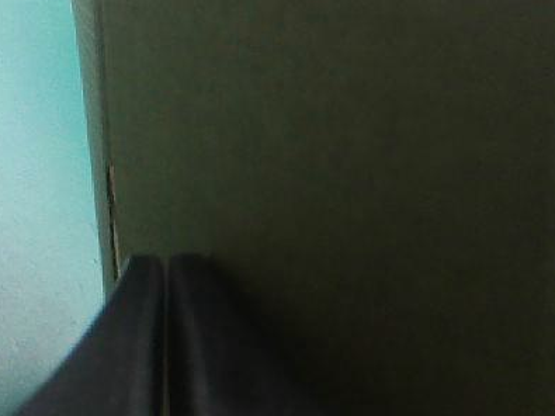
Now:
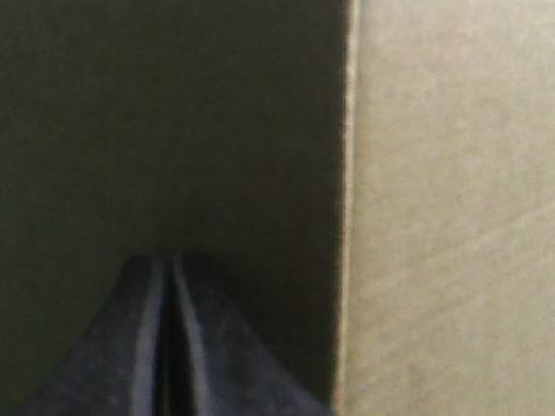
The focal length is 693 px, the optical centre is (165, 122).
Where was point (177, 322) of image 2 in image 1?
on the gripper
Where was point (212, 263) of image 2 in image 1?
on the gripper
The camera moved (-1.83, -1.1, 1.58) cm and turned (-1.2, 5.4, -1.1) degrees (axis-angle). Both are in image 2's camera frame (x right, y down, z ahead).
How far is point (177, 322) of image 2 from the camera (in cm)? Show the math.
Match in image 1: it moves with the camera, so can't triangulate
Depth by eye: about 9.7 cm
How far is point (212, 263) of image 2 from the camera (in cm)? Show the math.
Match in image 1: it moves with the camera, so can't triangulate
Depth by eye: about 11.5 cm
